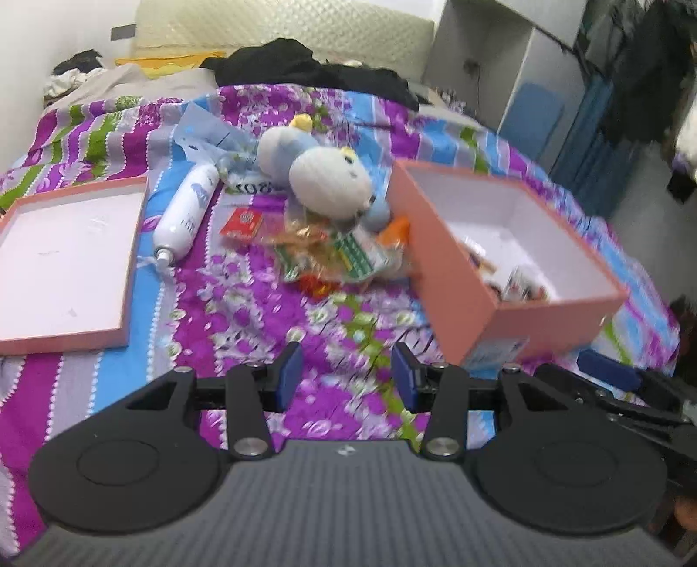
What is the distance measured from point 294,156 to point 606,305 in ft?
1.756

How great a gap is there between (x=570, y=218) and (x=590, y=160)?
1698 millimetres

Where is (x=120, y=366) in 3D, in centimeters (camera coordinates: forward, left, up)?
(27.2, 23.9, -9.8)

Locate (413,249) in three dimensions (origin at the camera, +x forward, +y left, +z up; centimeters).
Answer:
(46.1, -9.4, 3.5)

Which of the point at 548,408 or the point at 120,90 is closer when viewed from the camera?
the point at 548,408

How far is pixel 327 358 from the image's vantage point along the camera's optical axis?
1.088 ft

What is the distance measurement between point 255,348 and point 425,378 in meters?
0.271

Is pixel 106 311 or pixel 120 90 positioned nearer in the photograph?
pixel 106 311

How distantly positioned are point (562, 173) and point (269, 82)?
2.351 meters

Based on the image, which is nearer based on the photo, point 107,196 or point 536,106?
point 107,196

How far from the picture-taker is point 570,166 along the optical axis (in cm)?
202.5

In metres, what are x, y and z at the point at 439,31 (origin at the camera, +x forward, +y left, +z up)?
(1.668, -0.614, 1.613)

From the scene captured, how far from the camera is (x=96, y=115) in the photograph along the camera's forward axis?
58.1 centimetres

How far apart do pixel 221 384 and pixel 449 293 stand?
32.1 centimetres

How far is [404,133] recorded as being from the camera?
76.8 cm

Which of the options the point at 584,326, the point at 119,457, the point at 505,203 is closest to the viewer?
the point at 119,457

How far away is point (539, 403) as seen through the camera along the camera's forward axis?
0.078 m

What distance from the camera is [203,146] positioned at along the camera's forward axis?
52.7 cm

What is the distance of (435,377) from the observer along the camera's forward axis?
10.5 centimetres

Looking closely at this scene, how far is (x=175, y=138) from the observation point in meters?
0.482

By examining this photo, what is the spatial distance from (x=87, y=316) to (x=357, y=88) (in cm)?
90.0

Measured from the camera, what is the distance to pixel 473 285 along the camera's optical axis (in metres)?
0.322

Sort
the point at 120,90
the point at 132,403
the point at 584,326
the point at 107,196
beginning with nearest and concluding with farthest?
1. the point at 132,403
2. the point at 584,326
3. the point at 107,196
4. the point at 120,90
